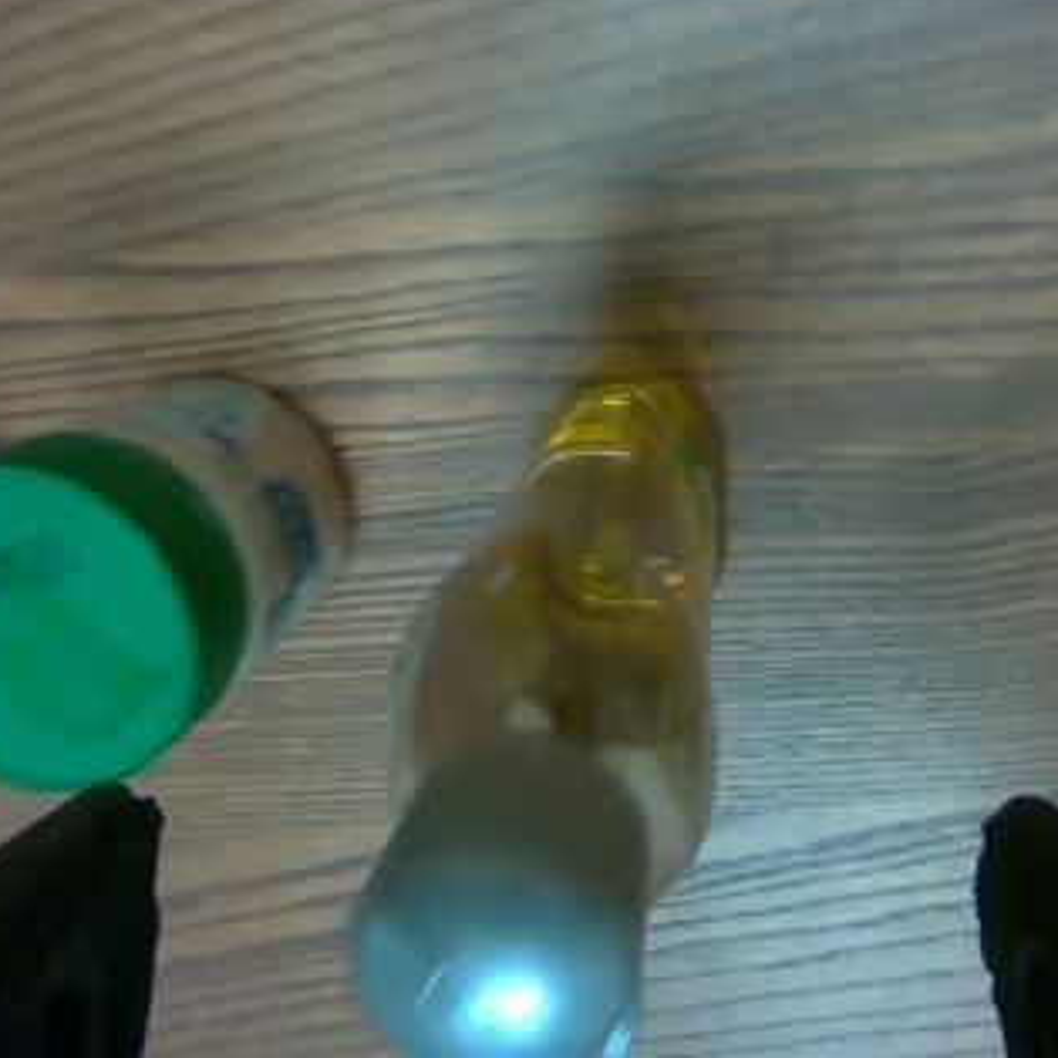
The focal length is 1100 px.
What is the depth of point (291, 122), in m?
0.25
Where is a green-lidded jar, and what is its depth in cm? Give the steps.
Pixel: (112, 557)
Edges: (53, 436), (189, 726)
Apparent span = √((189 − 53)² + (726 − 436)²) = 320 px
True span ≈ 6.0 cm
Depth = focal length × true span / apparent span = 1100 × 6.0 / 320 = 20.6 cm
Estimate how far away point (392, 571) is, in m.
0.28
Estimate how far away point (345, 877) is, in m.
0.30
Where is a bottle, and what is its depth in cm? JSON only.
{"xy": [554, 719], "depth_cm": 13.4}
